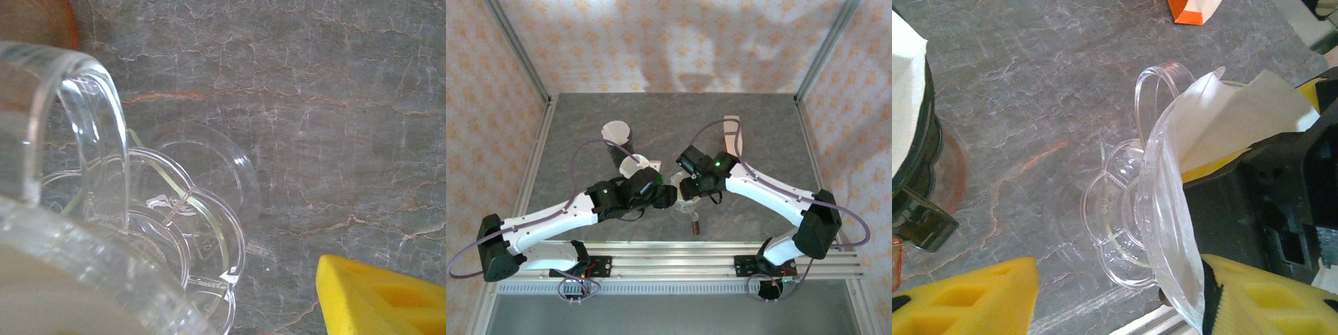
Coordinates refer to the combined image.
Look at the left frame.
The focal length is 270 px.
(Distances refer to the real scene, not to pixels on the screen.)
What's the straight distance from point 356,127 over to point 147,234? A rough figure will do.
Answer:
188 mm
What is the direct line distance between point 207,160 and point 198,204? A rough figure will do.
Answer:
37 mm
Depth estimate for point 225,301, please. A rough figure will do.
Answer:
233 mm
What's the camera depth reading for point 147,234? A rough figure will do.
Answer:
227 mm
